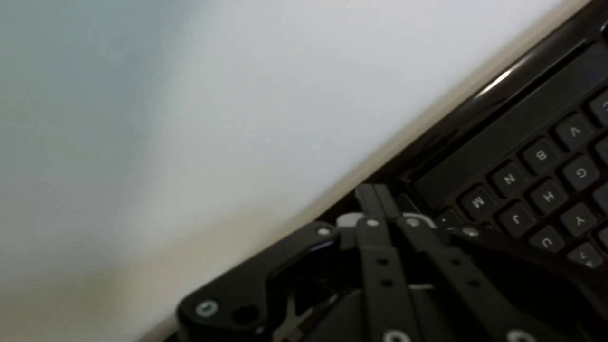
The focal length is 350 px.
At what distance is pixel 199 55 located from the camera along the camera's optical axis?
178 millimetres

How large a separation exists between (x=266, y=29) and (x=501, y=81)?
12.0cm

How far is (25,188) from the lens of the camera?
19.0cm

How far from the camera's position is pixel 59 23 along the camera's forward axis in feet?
0.57

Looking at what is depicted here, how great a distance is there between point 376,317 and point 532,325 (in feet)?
0.11

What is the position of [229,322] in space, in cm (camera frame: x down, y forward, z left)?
(3.6, 8.5, 1.9)

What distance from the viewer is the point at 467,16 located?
0.575 feet

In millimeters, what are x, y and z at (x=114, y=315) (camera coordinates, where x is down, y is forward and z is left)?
(84, 204, 113)

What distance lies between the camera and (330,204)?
0.19 metres

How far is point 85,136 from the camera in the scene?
0.18 meters

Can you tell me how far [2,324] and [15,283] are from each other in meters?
0.03

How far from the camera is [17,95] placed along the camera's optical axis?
0.595ft

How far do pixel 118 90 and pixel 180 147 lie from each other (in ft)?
0.14

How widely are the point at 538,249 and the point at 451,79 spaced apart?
0.10m

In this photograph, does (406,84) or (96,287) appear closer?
(406,84)

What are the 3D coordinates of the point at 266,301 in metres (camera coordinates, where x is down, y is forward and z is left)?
(0.034, 0.093, 0.011)

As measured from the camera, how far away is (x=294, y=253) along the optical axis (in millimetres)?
107

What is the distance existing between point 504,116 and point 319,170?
95 millimetres

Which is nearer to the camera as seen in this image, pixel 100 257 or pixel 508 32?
pixel 508 32

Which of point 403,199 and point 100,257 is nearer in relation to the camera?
point 403,199

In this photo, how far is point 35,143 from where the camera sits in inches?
7.32
